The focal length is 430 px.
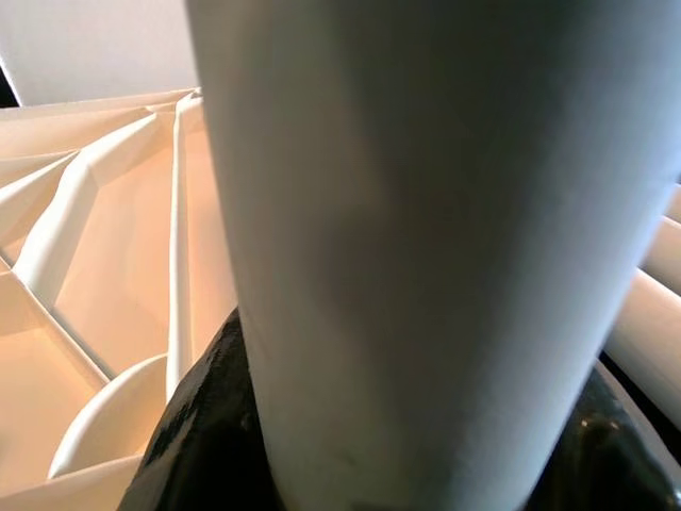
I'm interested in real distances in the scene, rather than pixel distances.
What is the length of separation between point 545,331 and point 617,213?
16 mm

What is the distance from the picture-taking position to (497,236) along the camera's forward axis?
0.046 meters

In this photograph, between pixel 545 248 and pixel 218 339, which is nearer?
pixel 545 248

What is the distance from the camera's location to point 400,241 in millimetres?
46

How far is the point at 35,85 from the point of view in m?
0.432

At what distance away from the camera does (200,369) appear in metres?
0.066

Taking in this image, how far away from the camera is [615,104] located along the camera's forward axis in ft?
0.138

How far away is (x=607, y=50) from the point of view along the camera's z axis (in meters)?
0.040

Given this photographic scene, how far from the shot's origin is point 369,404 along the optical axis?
5.6 cm

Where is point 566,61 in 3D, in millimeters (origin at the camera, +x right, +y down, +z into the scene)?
(20, -17, 39)

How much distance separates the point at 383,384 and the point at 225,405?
0.077 feet

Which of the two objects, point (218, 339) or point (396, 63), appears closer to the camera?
point (396, 63)

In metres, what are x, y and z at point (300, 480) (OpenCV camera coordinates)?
(-0.006, 0.032, 0.060)

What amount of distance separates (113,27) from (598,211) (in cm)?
50.0

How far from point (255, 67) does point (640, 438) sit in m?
0.073

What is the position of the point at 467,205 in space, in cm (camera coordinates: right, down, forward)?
(1.3, -0.4, 4.4)

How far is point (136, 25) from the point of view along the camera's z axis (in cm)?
42.5

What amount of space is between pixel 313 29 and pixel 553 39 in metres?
0.023

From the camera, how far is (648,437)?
60 mm
